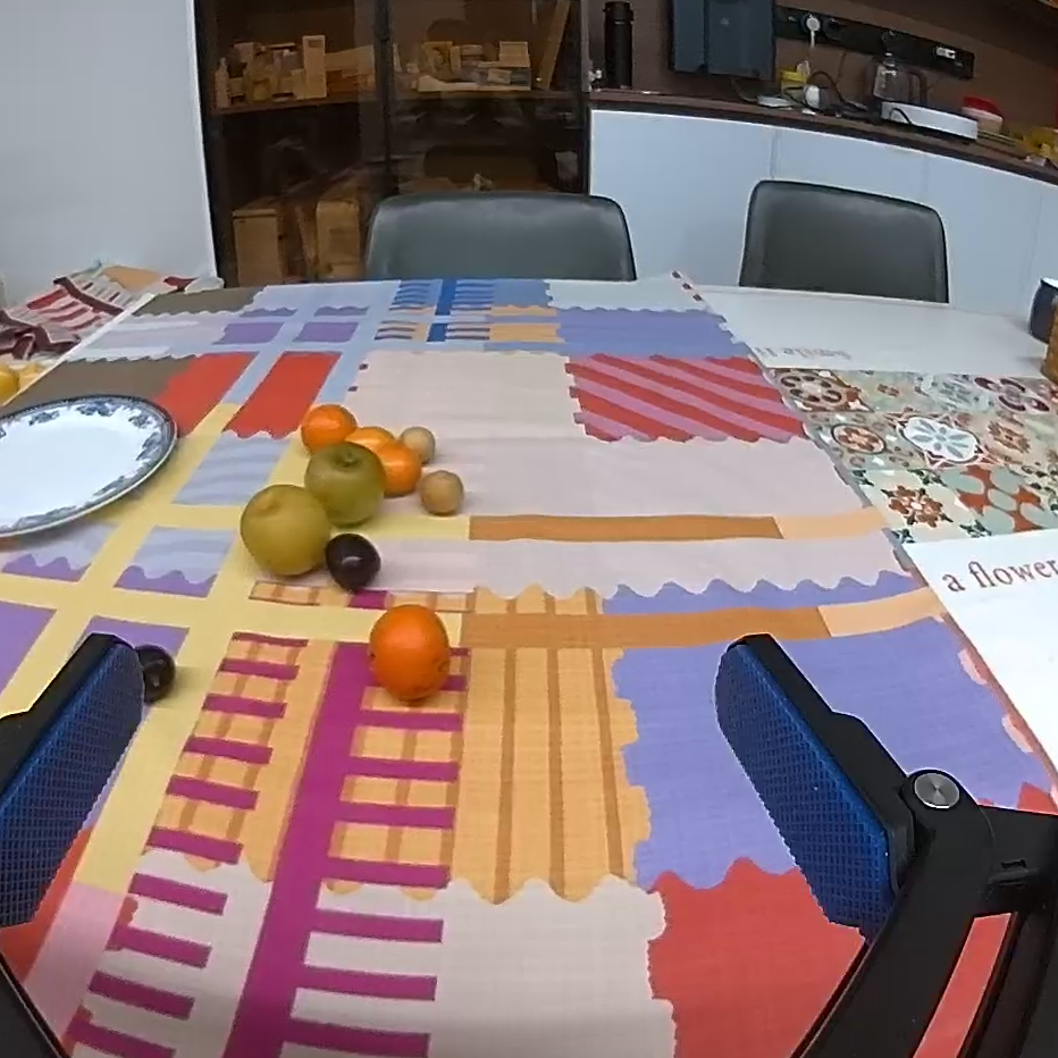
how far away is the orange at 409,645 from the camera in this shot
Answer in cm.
about 28.5 centimetres
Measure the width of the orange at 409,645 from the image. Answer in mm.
about 34 millimetres
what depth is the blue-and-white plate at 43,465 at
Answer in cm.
about 49.1 centimetres
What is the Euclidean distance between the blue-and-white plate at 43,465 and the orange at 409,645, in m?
about 0.365 metres
